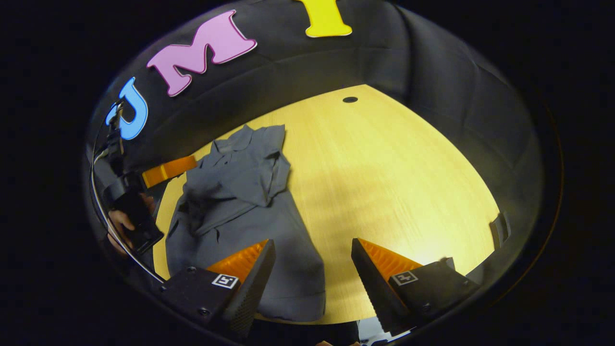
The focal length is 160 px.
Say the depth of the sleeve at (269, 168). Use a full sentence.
The depth at the sleeve at (269, 168) is 31.7 cm.
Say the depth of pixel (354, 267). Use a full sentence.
The depth at pixel (354, 267) is 18.1 cm.
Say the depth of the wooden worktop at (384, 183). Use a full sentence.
The depth at the wooden worktop at (384, 183) is 25.0 cm.
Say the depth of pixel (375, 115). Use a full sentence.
The depth at pixel (375, 115) is 37.6 cm.
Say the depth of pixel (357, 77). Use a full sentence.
The depth at pixel (357, 77) is 48.2 cm.
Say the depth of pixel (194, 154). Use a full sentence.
The depth at pixel (194, 154) is 63.5 cm.
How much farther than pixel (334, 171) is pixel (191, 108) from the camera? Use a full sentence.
Along the optical axis, pixel (191, 108) is offset behind pixel (334, 171) by 10.2 cm.
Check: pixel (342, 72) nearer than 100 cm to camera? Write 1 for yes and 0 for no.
1
